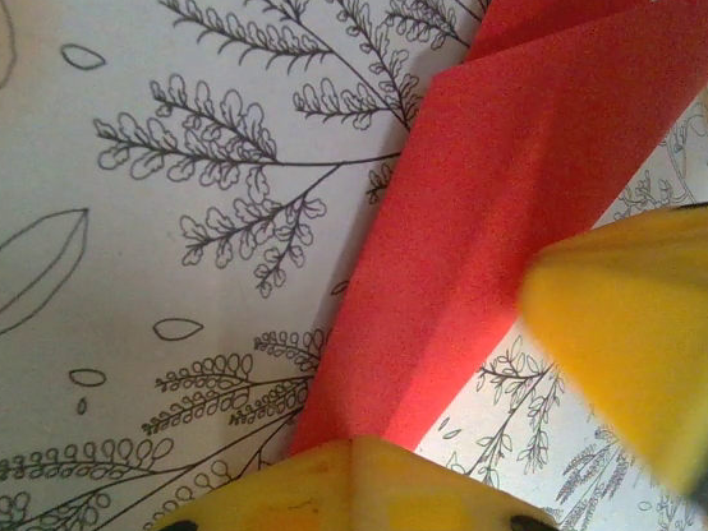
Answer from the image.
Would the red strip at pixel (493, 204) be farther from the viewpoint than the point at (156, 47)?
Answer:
yep
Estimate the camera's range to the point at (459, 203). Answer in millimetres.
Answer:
Maybe 97 millimetres.
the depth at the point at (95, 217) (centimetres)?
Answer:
The point at (95, 217) sits about 6.3 centimetres away.
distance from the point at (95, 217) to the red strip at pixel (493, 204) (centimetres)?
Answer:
My estimate is 7.4 centimetres.
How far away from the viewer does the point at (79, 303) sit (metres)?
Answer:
Roughly 0.063 metres from the viewpoint.
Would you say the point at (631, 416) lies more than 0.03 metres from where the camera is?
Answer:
yep
